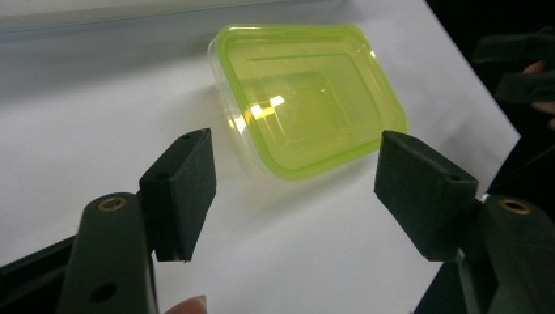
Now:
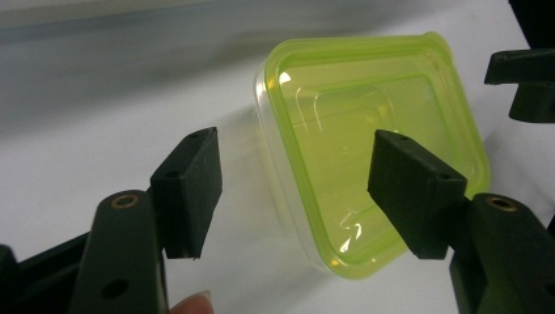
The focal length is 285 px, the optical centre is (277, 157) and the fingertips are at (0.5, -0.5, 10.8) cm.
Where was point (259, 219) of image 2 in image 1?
[225, 164]
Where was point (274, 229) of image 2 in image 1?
[238, 171]
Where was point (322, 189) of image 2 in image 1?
[273, 141]
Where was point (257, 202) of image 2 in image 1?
[222, 152]
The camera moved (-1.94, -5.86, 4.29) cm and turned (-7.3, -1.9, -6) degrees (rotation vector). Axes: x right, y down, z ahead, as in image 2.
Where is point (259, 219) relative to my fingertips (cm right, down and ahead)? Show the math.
In image 1: (225, 164)
Lens distortion: small
Without the rotation = (225, 164) rotated by (7.3, 1.9, 6) degrees = (236, 123)
Shift in y = 123 - 219 = -96 px
Pixels from centre = 123 - 157 = -34 px
Depth = (focal length · move down - pixels from centre · move ahead) / shift = (285 · (-5.86) - (-34) · 4.29) / (-96) = (-1670.1 - (-145.86)) / (-96) = -1524.24 / (-96) = 15.9 cm
Right of the camera = (x - centre x) · depth / focal length = (259 - 277) · 15.9 / 285 = -1.0 cm
Down from the camera = (y - centre y) · depth / focal length = (219 - 157) · 15.9 / 285 = 3.5 cm
From the fingertips = (right, down, depth) - fingertips = (-1.0, 3.5, 15.9) - (0.5, -0.5, 10.8) = (-1.5, 4.0, 5.1) cm
If I closed now, would that point be between the fingertips? no
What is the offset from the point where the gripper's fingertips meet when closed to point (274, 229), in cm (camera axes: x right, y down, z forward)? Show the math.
In image 1: (238, 171)
Lens distortion: small
Without the rotation = (238, 171) rotated by (7.3, 1.9, 6) degrees = (248, 131)
Shift in y = 131 - 229 = -98 px
Pixels from centre = 131 - 157 = -26 px
Depth = (focal length · move down - pixels from centre · move ahead) / shift = (285 · (-5.86) - (-26) · 4.29) / (-98) = (-1670.1 - (-111.54)) / (-98) = -1558.56 / (-98) = 15.9 cm
Right of the camera = (x - centre x) · depth / focal length = (274 - 277) · 15.9 / 285 = -0.2 cm
Down from the camera = (y - centre y) · depth / focal length = (229 - 157) · 15.9 / 285 = 4.0 cm
From the fingertips = (right, down, depth) - fingertips = (-0.2, 4.0, 15.9) - (0.5, -0.5, 10.8) = (-0.7, 4.5, 5.1) cm
If I closed now, would that point be between the fingertips? no
